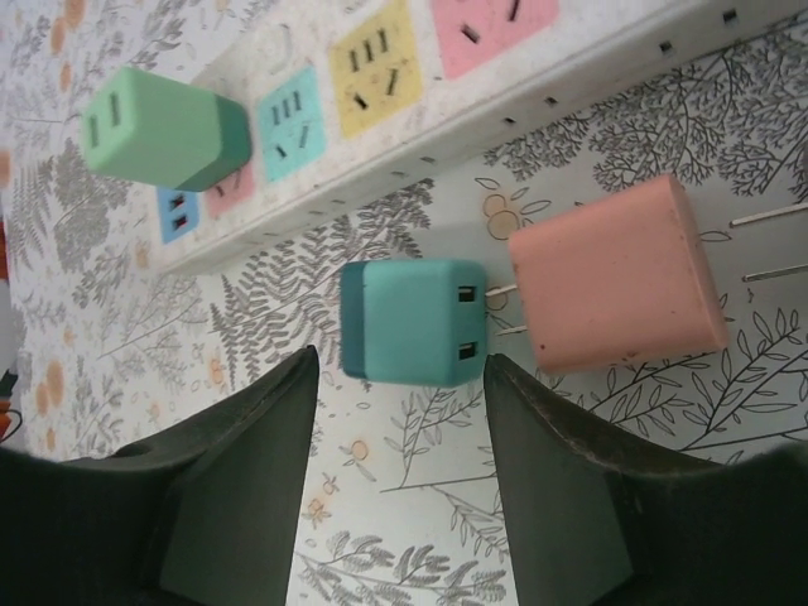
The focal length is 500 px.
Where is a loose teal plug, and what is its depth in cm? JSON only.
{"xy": [414, 321], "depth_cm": 15.4}
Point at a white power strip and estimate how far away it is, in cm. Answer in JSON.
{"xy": [530, 107], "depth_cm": 13.7}
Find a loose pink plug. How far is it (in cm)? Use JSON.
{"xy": [616, 273], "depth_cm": 11.6}
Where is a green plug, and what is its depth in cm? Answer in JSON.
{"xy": [164, 129], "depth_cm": 16.8}
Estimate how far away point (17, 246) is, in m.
0.48
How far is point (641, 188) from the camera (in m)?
0.11
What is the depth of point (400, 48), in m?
0.15
